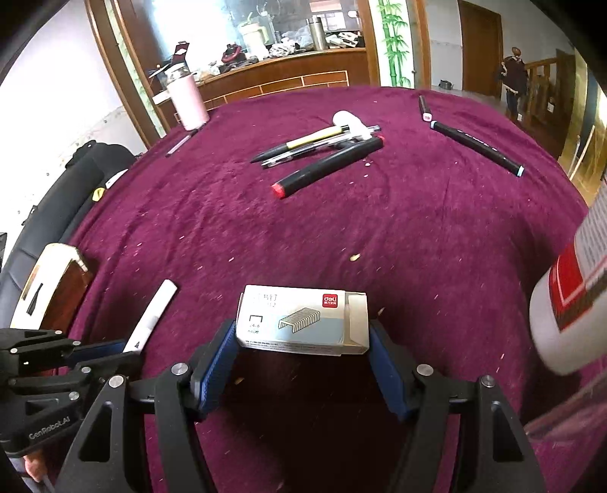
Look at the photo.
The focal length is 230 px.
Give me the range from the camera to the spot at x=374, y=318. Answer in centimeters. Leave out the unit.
12.7
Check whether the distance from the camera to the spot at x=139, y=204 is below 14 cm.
no
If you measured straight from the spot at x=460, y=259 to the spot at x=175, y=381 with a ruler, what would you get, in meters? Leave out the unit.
0.176
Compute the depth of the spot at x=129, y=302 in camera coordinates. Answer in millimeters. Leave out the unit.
174
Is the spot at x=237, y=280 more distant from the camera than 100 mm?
yes
